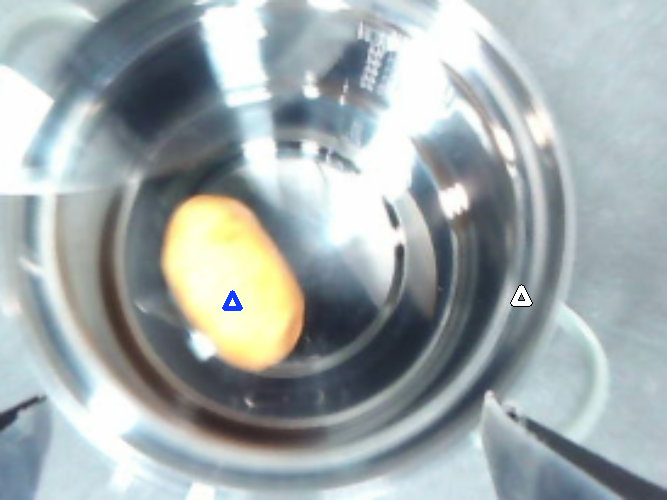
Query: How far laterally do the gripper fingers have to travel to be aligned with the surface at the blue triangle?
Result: For the surface at the blue triangle: 2.1 centimeters left.
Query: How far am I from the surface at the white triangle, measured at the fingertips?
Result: Around 16.9 centimeters, I'd say.
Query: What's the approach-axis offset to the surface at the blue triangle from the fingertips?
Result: About 14.6 centimeters along the axis.
